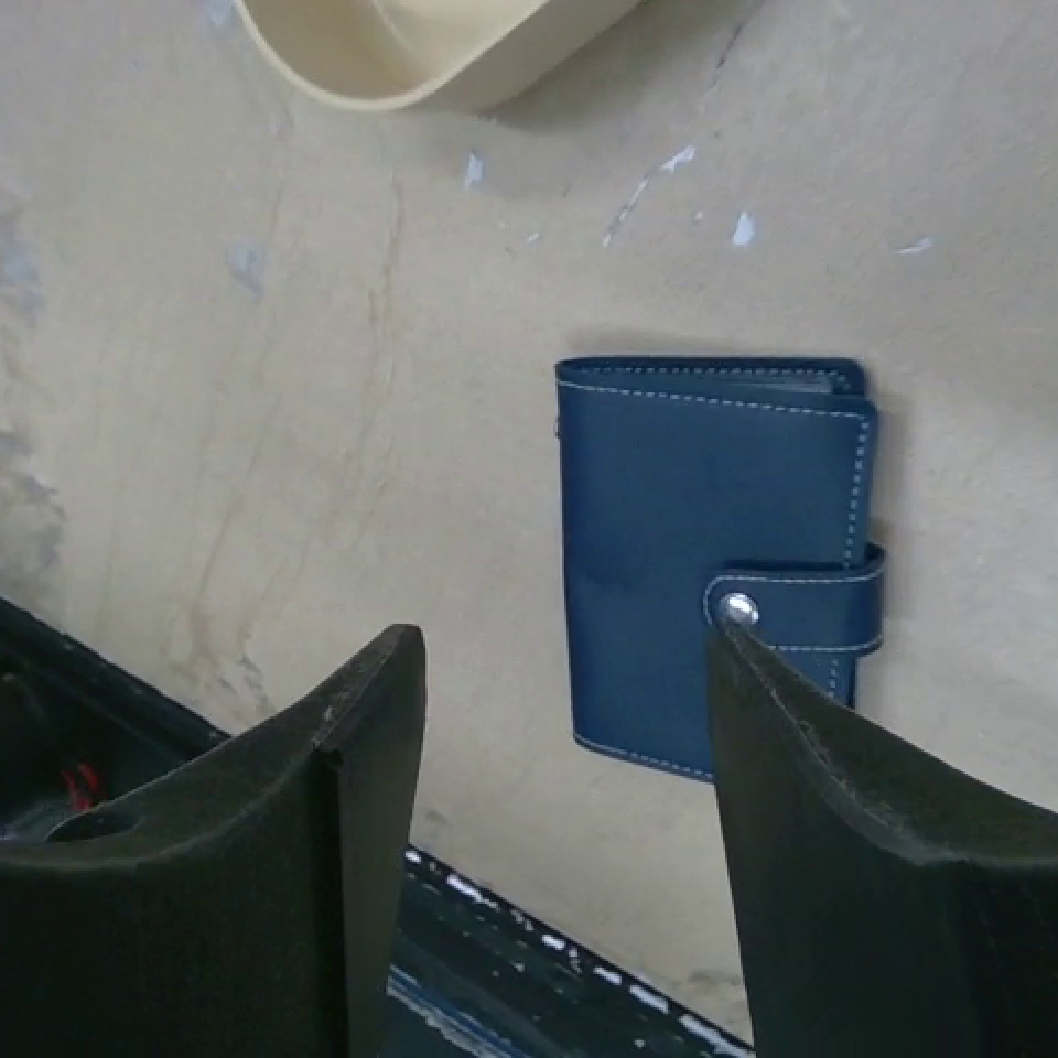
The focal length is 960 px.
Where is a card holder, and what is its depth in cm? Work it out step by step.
Location: (715, 441)
Edge pixels: (566, 570), (883, 558)
Span in the image = sqrt((883 - 566)^2 + (570 - 558)^2) = 317 px
Physical span: about 7.8 cm
Depth = focal length * physical span / span in the image = 960 * 7.8 / 317 = 23.6 cm
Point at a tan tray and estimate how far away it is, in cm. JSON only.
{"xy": [371, 54], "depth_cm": 22.3}
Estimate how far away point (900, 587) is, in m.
0.224
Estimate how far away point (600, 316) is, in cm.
23.5
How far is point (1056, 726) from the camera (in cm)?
21.8
